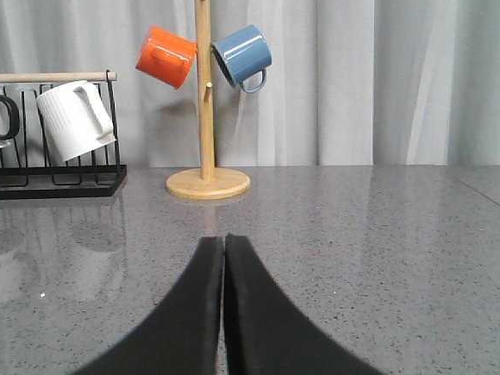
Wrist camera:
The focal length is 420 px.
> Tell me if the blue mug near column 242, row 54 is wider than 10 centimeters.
No
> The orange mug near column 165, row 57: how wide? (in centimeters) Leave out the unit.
7.4
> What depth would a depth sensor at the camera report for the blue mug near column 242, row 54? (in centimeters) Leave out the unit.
61.6
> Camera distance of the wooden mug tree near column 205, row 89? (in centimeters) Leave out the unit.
62.0
